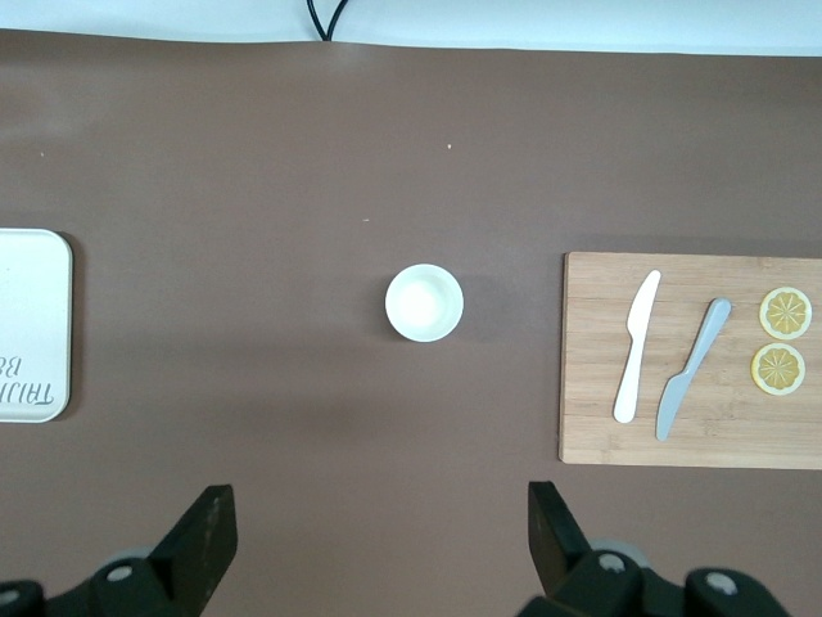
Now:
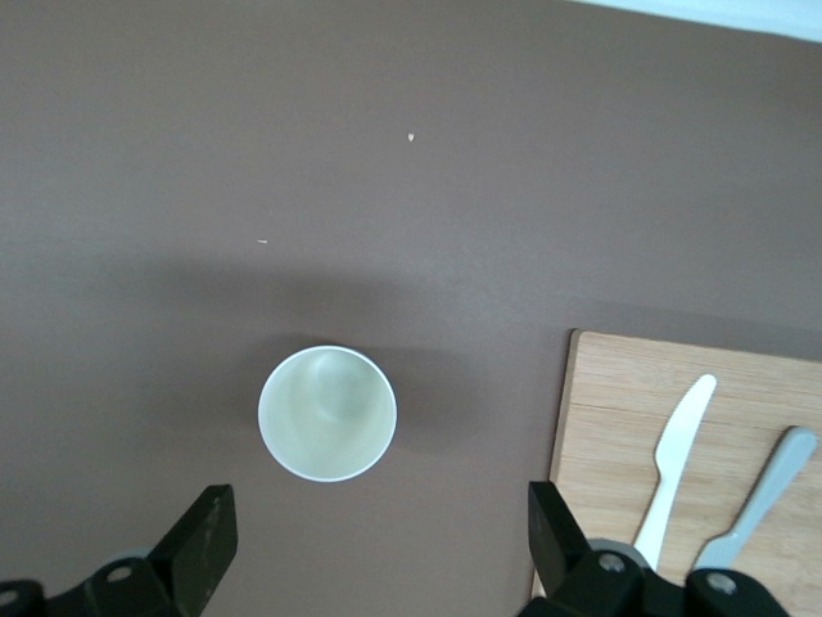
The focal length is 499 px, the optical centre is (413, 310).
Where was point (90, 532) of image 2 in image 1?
[278, 410]
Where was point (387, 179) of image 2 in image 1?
[438, 173]
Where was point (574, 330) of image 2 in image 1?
[566, 253]
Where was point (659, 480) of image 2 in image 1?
[632, 341]
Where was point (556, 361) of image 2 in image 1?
[557, 275]
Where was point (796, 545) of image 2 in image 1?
[728, 376]
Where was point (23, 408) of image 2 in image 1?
[233, 336]
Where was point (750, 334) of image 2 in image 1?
[683, 244]
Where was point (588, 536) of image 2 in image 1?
[590, 382]
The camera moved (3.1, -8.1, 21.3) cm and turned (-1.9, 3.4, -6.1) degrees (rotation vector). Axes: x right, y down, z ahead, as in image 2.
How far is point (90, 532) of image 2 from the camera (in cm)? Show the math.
Same point in image 1: (278, 410)
Lens distortion: small
Without the rotation = (278, 410) rotated by (1.9, -3.4, 6.1) degrees = (237, 378)
Parallax in y = 378 - 532 = -154 px
Pixels from centre = 378 - 310 = 68 px
Depth = (focal length * move down - pixels from centre * move ahead) / parallax = (499 * (-8.1) - 68 * 21.3) / (-154) = (-4041.9 - 1448.4) / (-154) = -5490.3 / (-154) = 35.7 cm
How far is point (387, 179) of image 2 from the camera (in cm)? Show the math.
Same point in image 1: (438, 173)
Lens distortion: small
Without the rotation = (438, 173) rotated by (1.9, -3.4, 6.1) degrees = (424, 157)
Parallax in x = 424 - 387 = 37 px
Pixels from centre = 424 - 413 = 11 px
Depth = (focal length * move right - pixels from centre * move ahead) / parallax = (499 * 3.1 - 11 * 21.3) / 37 = (1546.9 - 234.3) / 37 = 1312.6 / 37 = 35.5 cm
